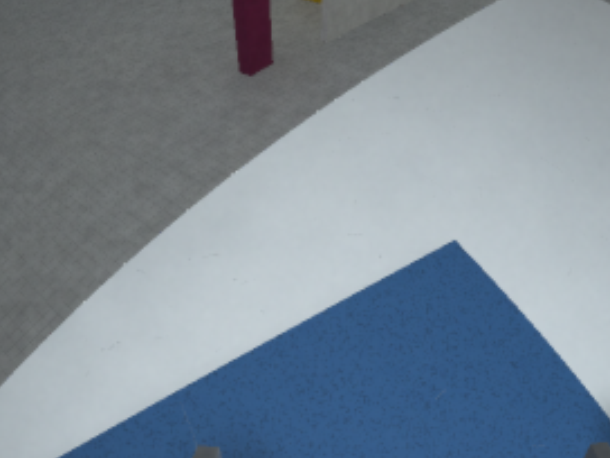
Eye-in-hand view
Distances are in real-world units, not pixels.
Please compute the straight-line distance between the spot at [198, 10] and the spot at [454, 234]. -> Approximately 239 centimetres
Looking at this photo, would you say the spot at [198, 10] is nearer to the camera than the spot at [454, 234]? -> No
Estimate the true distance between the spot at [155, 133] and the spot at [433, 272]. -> Approximately 148 centimetres
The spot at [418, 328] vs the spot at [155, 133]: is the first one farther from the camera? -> No
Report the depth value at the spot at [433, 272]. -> Approximately 30 centimetres
